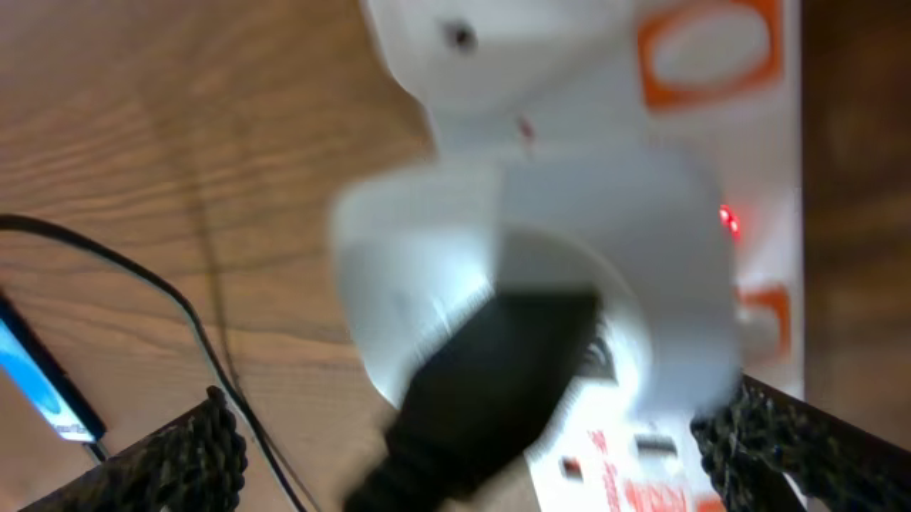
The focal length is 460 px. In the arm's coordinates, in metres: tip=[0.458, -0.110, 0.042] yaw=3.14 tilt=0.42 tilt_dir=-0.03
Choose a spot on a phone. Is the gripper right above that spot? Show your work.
Phone: pixel (30, 364)
Where the gripper would land: (522, 305)
Error right in the image ≈ -0.342 m
Error up in the image ≈ -0.130 m
Image right, in the arm's axes = (cos(yaw), sin(yaw)) = (cos(3.14), sin(3.14)) = (-1.000, 0.002)
Image up, in the arm's axes = (-sin(yaw), cos(yaw)) = (-0.002, -1.000)
Move = error right × image right + error up × image up = -0.342 × (-1.000, 0.002) + (-0.130) × (-0.002, -1.000) = (0.342, 0.129) m
New position = tip + move = (0.458, -0.110) + (0.342, 0.129) = (0.800, 0.019) m
Length of the move = √(0.342² + 0.129²) = 0.366 m
Lined up (within 0.02 m)? 0.366 ≥ 0.02, so no
